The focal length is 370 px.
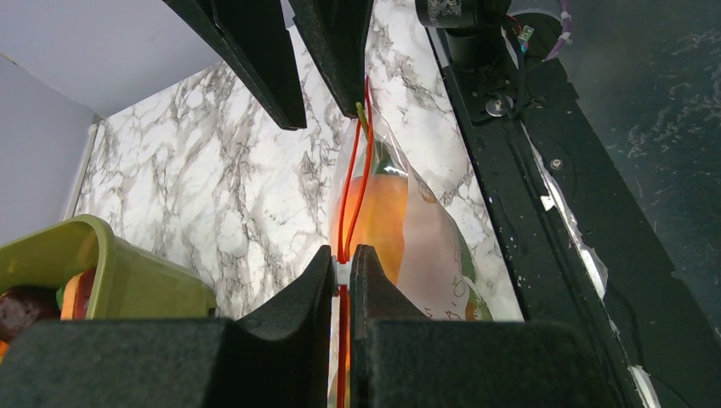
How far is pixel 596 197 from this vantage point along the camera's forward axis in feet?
1.141

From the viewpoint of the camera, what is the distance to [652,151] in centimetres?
34.6

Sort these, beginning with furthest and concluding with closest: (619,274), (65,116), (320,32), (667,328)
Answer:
1. (65,116)
2. (619,274)
3. (667,328)
4. (320,32)

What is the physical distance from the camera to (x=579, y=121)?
384 millimetres

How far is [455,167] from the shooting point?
42.2 centimetres

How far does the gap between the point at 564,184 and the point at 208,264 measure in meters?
0.446

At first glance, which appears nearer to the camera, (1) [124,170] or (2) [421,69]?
(2) [421,69]

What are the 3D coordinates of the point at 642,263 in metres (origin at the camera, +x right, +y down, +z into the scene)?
(0.238, 0.047, 0.312)

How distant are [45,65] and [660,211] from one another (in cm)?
101.7

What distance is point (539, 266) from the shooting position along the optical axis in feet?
1.130

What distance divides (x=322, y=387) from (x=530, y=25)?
1.667 feet

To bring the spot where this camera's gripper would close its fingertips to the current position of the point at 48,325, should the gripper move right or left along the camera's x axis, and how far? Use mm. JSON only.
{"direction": "left", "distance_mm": 22}

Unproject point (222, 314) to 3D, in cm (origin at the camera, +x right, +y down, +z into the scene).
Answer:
(-17.7, 13.2, 45.9)

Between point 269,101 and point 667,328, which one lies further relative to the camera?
point 667,328

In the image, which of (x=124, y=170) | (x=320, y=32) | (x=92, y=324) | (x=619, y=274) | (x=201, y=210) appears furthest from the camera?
(x=124, y=170)

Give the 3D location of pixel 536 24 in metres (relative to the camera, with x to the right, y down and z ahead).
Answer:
(0.216, -0.232, 0.459)

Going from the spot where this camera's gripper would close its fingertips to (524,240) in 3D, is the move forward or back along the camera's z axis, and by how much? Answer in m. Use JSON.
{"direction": "forward", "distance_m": 0.211}

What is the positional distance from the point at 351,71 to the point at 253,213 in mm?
395

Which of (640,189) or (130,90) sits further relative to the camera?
(130,90)

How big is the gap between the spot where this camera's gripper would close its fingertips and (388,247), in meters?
0.021

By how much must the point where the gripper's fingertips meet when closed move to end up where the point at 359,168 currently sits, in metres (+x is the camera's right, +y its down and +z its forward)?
(0.005, -0.036, 0.013)

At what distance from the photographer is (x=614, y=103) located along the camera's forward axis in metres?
0.379

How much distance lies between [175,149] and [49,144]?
12.01 inches

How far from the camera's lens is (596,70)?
1.317 ft

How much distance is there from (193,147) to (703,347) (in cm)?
68.4

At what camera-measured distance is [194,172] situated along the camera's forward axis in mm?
598

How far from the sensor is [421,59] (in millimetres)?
512
